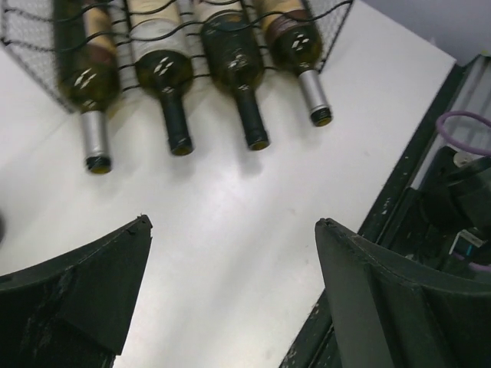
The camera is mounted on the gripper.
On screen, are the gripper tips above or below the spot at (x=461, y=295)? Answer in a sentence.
In the image, the gripper tips are above the spot at (x=461, y=295).
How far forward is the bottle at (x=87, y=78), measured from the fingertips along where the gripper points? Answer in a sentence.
Along the tool axis, the bottle at (x=87, y=78) sits beyond the tool tip by 0.236 meters.
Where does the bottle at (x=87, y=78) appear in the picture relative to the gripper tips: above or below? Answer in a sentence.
The bottle at (x=87, y=78) appears above the gripper tips in the picture.
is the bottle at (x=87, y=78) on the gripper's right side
no
